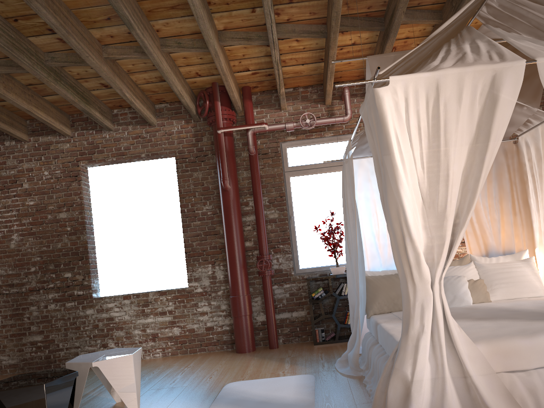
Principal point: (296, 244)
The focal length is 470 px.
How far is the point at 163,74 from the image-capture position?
192 inches

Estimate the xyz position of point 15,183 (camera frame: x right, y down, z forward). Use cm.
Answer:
(-378, -83, 633)

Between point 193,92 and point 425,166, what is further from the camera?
point 193,92

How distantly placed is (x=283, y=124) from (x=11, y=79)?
10.00ft

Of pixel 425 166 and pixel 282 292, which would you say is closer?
pixel 425 166

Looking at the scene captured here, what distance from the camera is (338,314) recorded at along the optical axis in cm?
616

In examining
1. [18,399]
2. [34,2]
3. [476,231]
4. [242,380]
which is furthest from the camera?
[476,231]

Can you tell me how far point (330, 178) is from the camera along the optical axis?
630 centimetres

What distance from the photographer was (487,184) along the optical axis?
4897 mm

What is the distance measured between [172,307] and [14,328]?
2153 mm

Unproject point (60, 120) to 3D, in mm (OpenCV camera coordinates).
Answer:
(-3046, -1606, 6059)

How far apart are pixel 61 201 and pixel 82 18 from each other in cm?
282

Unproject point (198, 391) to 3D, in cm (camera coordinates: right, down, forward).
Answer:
(-88, 135, 431)

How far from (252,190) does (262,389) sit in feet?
9.06

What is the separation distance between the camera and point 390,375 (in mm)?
2870

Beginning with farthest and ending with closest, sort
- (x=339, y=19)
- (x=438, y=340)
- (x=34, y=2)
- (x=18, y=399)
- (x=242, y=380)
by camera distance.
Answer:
(x=242, y=380) > (x=339, y=19) > (x=34, y=2) > (x=18, y=399) > (x=438, y=340)

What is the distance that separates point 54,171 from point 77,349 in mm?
2410

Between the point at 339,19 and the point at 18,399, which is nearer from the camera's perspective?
the point at 18,399

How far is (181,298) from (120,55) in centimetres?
304

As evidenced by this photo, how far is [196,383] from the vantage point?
4616 millimetres

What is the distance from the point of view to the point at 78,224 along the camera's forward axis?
6.29 metres

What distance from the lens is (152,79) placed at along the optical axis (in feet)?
18.2

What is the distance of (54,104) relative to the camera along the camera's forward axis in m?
5.93
